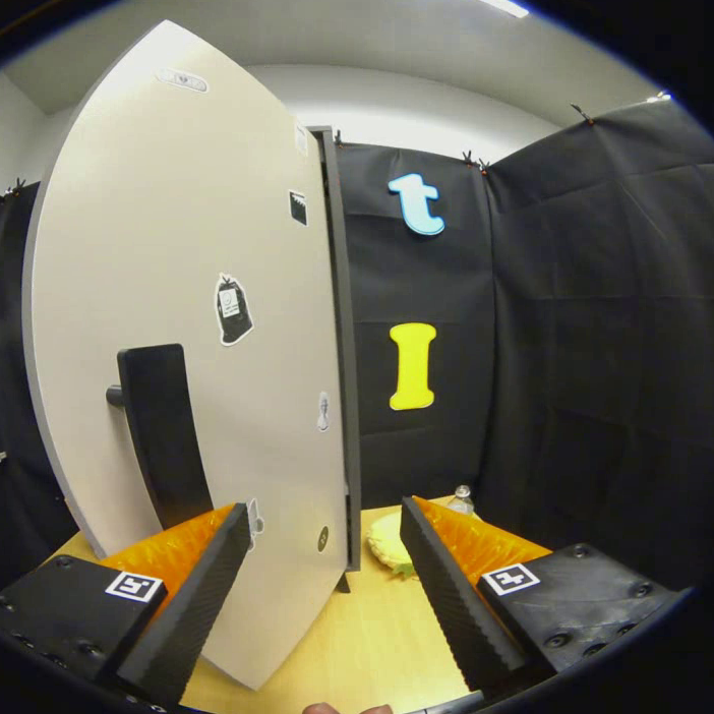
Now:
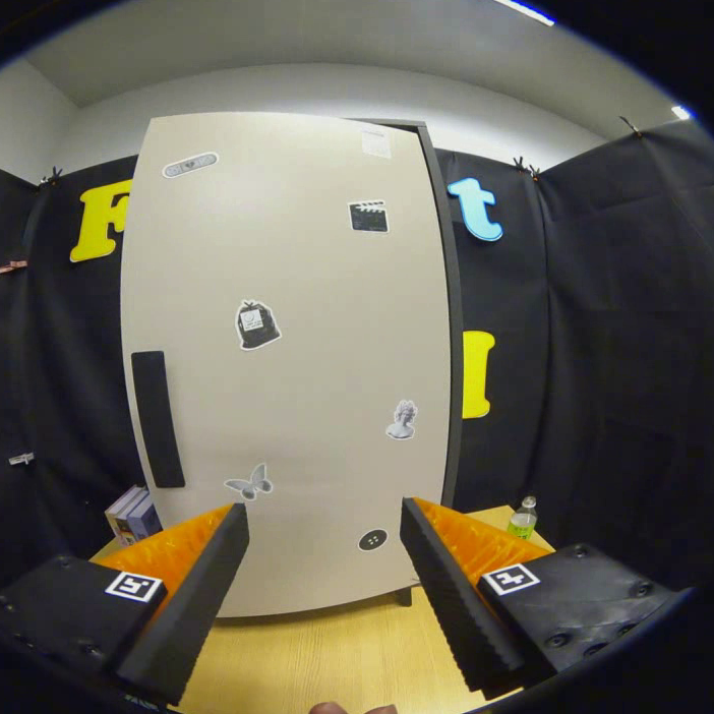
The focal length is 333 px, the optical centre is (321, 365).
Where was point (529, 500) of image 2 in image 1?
[462, 489]
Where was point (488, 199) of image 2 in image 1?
[431, 194]
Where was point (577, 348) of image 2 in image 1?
[523, 338]
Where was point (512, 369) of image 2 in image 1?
[457, 360]
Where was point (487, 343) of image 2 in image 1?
[428, 334]
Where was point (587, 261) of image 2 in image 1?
[532, 252]
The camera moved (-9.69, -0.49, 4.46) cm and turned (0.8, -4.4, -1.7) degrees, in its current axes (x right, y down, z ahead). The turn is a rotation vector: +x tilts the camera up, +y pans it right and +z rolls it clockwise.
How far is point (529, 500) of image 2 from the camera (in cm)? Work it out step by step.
Match in image 1: (462, 489)
Lens distortion: too large to triangulate
Depth by eye: about 54.8 cm
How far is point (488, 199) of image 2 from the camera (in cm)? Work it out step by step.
Match in image 1: (431, 194)
Lens distortion: too large to triangulate
Depth by eye: about 90.9 cm
